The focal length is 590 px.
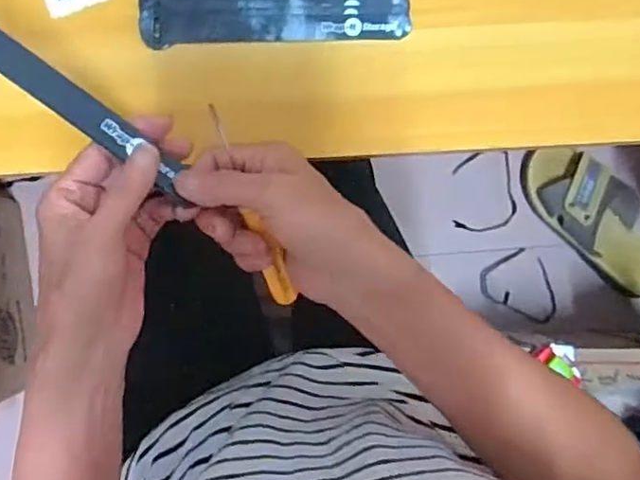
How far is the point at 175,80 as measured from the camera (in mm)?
420

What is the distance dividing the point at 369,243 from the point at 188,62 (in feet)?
0.70

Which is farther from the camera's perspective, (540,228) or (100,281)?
(540,228)

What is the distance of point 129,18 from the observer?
1.389 feet

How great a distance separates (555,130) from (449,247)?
0.51 metres

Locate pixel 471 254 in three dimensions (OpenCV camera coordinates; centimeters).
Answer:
(22.8, 1.5, 94.8)

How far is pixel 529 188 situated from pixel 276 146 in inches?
28.26

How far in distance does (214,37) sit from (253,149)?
156 mm

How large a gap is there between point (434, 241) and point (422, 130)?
515 mm

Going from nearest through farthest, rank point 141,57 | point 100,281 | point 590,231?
point 100,281, point 141,57, point 590,231

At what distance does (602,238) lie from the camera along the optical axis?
0.93m

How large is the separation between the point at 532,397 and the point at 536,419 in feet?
0.04

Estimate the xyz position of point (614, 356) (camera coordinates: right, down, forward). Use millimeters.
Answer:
(356, 136, 790)

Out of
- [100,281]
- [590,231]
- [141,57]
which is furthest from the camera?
[590,231]

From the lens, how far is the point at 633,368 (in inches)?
30.81

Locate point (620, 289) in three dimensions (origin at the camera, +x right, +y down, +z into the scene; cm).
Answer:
(43.3, 6.4, 93.2)

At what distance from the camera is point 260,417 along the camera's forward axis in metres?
0.38

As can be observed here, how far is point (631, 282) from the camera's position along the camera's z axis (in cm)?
92.5

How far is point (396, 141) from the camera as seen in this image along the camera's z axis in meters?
0.44

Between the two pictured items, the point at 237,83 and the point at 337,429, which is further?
the point at 237,83

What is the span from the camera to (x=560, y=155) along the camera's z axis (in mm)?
935

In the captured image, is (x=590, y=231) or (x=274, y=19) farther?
(x=590, y=231)

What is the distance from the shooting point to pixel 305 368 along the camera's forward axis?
1.466 feet
